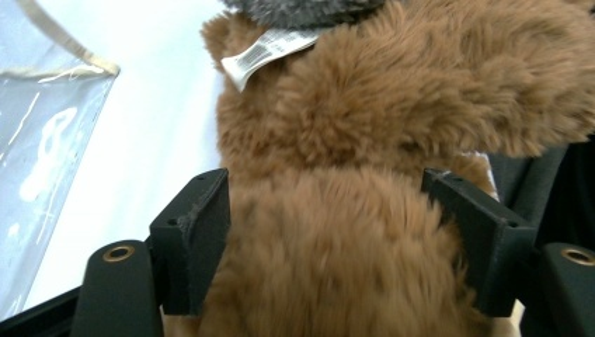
Input: How far away does the label at (263, 49) sit from the point where this was shot?
Output: Its depth is about 14.8 cm.
Input: How far away does the bear at (337, 232) sit from the point where this was shot?
Output: Its depth is about 9.4 cm.
Input: How far away does the spot at (515, 76) sit from the point where this was shot?
Output: Its depth is about 11.2 cm.
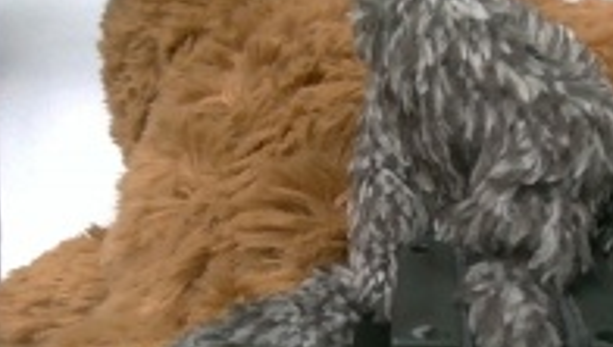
Input: How far away does the bear at (217, 95) sit from the point where this was shot?
Output: Its depth is about 17.6 cm.
Input: How far away does the grey cloth at (498, 95) sit from the point where this was shot?
Output: Its depth is about 9.5 cm.
Input: How far away does the spot at (233, 276) sit from the point where this was shot?
Output: Its depth is about 13.5 cm.
